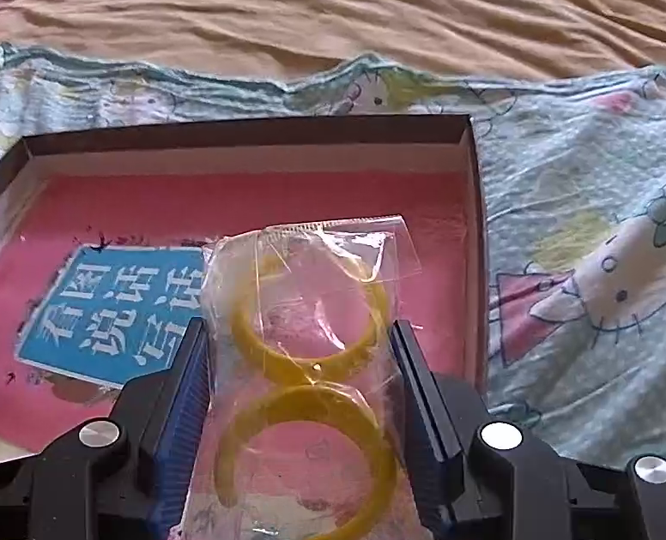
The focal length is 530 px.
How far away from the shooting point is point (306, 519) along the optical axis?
0.102 meters

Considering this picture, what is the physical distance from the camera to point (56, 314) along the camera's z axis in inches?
9.90

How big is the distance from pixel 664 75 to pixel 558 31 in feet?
0.333

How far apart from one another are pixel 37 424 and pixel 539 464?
0.222 m

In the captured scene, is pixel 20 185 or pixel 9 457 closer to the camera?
pixel 9 457

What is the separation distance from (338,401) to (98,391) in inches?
6.29

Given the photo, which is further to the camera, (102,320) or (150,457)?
(102,320)

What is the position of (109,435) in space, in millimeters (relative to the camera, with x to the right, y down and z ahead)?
(-35, 27, 75)

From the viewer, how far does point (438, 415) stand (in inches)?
3.43

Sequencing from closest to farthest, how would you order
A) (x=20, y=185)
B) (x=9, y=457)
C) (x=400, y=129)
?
(x=9, y=457) → (x=400, y=129) → (x=20, y=185)

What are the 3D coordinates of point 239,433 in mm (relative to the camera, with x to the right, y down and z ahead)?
(-20, 35, 108)

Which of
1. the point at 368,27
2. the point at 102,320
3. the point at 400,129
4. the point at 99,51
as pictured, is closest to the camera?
the point at 102,320

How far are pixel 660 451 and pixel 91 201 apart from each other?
33.7 cm

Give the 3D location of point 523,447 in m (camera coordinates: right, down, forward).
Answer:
(0.030, 0.028, 0.076)

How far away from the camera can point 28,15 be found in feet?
2.132

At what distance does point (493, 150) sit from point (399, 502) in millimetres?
230

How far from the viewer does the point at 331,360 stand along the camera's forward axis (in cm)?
11.1

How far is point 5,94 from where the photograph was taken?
1.496 ft

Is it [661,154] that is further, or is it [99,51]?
[99,51]

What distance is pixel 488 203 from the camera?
260 mm

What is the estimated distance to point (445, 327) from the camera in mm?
221

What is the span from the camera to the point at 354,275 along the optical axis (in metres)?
0.126

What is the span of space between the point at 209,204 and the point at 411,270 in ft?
0.406
